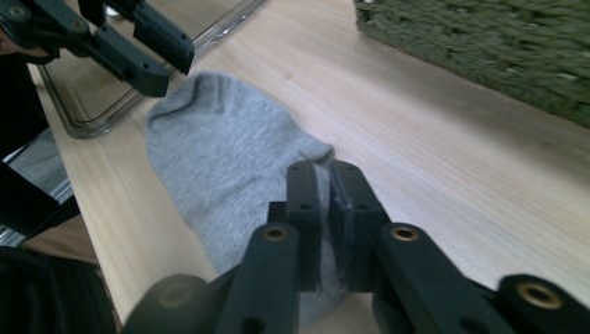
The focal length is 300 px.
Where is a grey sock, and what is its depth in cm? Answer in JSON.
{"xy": [226, 141], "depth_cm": 16.5}
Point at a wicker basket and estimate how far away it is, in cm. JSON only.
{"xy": [511, 43], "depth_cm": 12.0}
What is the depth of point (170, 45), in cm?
17.6
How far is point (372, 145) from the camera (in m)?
0.146
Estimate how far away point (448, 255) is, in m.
0.113
